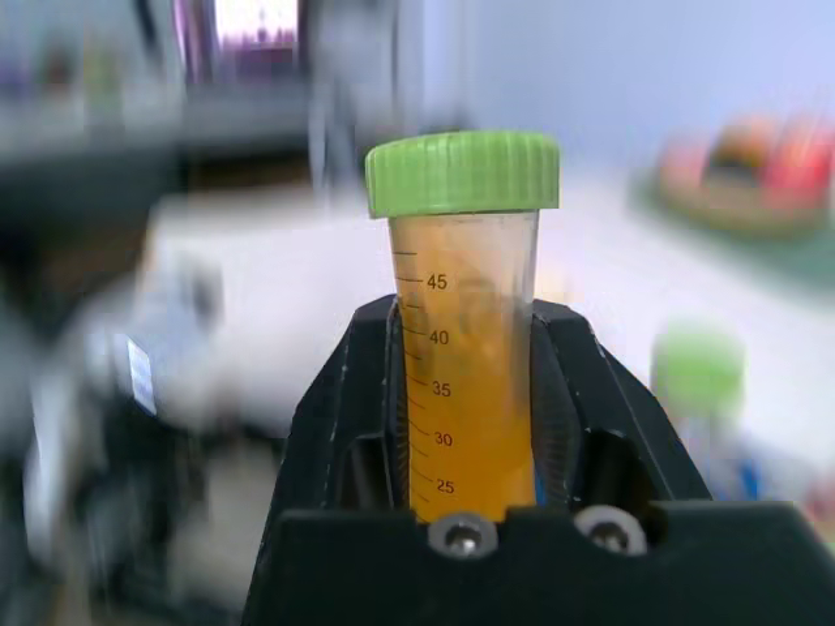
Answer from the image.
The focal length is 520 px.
Input: If I'm looking through this camera, how far away is the green cap at (x=450, y=172)?
(1) 5 inches
(2) 2 inches
(3) 3 inches
(4) 8 inches
Output: (3) 3 inches
Input: What's the range from the camera to the yellow test tube?
(1) 4 inches
(2) 3 inches
(3) 9 inches
(4) 6 inches
Output: (2) 3 inches
